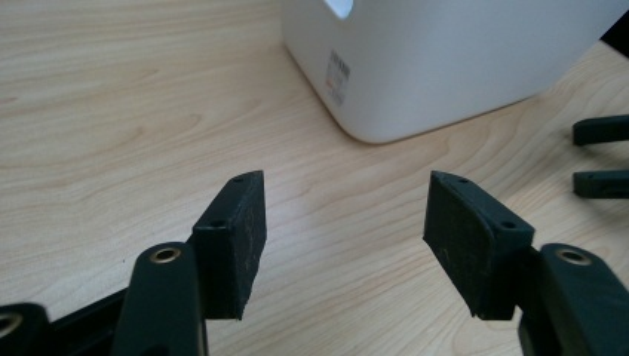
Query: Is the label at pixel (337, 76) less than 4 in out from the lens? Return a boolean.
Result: False
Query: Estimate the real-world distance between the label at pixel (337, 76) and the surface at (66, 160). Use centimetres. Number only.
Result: 19.2
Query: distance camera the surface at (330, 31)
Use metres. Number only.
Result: 0.214
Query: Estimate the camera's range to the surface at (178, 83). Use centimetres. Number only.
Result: 26.7
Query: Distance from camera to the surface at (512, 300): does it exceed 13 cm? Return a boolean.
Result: False
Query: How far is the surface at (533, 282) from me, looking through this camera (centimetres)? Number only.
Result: 6.7
